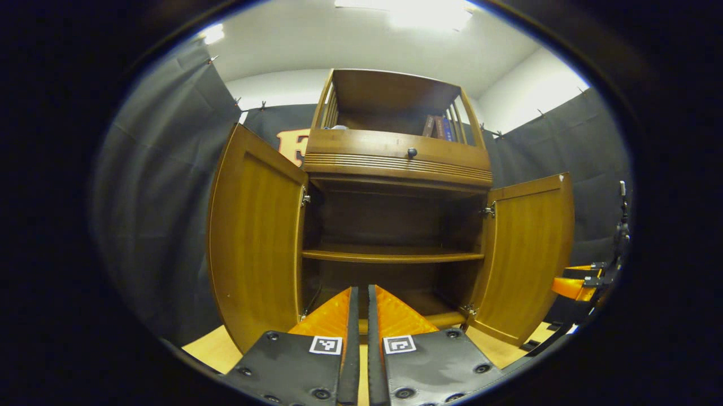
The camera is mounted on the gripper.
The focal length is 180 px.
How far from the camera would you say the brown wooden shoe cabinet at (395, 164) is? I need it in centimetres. 44.6 centimetres
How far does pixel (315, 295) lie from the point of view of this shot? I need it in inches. 25.0 inches
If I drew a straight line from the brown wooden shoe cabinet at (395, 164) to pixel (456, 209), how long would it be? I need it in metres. 0.406 metres
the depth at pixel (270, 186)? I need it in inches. 10.1 inches
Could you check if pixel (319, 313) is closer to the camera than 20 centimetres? yep
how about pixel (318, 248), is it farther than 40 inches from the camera nope
